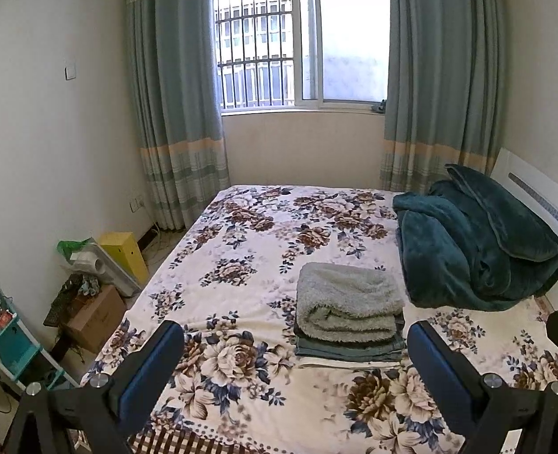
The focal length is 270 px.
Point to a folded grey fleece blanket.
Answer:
[348,301]

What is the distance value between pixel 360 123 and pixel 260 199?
2.937 ft

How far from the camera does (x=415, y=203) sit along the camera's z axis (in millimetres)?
1194

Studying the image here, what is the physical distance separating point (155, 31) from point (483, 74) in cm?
234.2

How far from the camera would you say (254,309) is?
0.89 metres

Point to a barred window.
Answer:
[301,39]

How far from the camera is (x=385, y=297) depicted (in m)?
0.65

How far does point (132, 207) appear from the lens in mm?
2092

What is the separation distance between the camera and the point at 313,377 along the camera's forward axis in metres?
0.65

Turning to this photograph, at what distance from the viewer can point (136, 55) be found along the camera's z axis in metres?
1.61

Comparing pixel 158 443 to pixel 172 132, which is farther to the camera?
pixel 172 132

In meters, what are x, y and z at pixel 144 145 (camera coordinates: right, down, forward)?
(-1.142, -0.697, 2.025)

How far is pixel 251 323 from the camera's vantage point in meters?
0.83

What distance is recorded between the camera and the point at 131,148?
78.93 inches

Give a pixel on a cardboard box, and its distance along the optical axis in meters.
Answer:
(95, 319), 1.241 meters

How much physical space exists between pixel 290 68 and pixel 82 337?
89.92 inches

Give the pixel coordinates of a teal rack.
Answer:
(11, 343)

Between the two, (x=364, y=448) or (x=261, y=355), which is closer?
(x=364, y=448)

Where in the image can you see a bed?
(248, 252)

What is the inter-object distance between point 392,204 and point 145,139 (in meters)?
1.94

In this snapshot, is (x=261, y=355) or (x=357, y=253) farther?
(x=357, y=253)

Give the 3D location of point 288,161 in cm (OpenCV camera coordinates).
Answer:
(7.2, -50.9, 206.6)

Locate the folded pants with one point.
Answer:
(348, 348)
